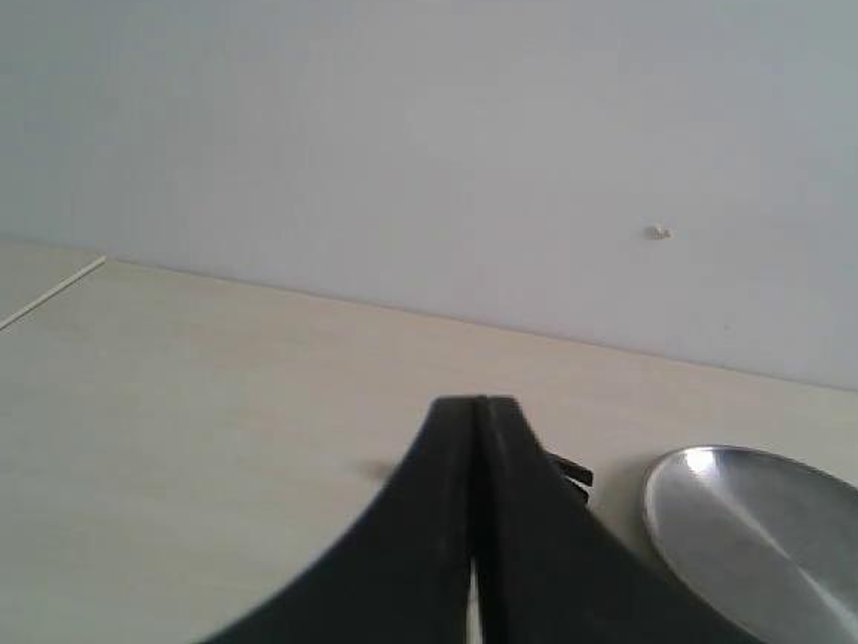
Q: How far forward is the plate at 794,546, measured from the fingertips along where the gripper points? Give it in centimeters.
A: 28.1 cm or so.
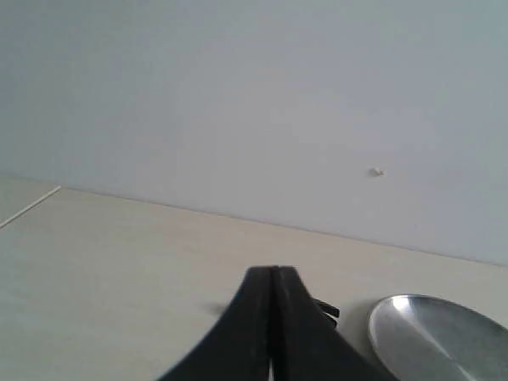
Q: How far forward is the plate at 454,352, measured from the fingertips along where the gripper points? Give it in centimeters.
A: 28.1 cm or so.
